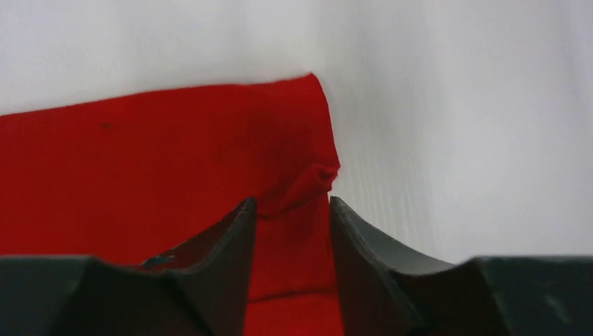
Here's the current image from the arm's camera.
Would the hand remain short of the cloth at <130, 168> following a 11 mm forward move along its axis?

yes

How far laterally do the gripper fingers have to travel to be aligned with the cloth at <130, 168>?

90 mm left

